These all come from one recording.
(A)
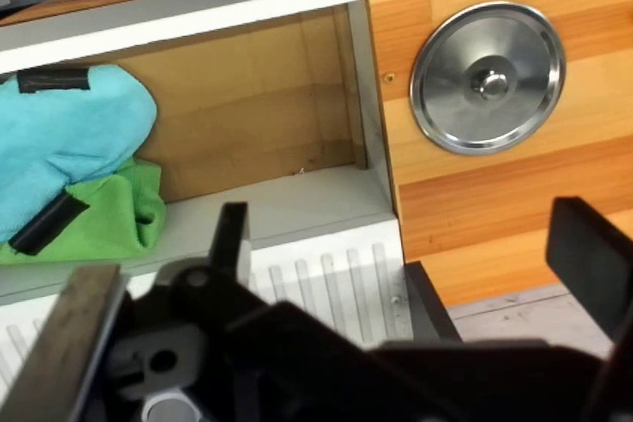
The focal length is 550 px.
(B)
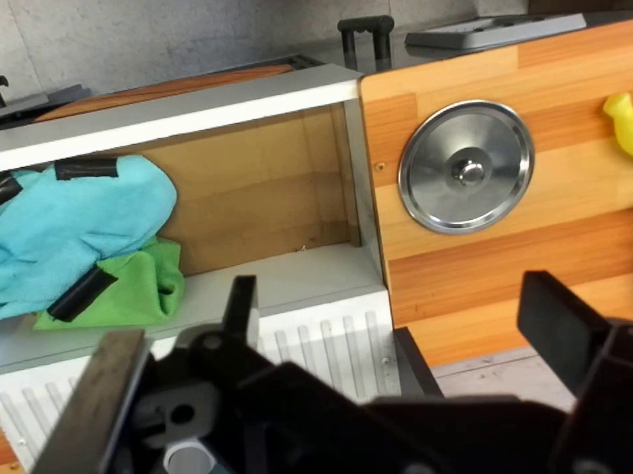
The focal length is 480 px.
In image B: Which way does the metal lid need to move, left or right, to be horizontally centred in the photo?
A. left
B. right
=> A. left
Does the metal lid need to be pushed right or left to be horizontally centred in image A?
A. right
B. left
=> B. left
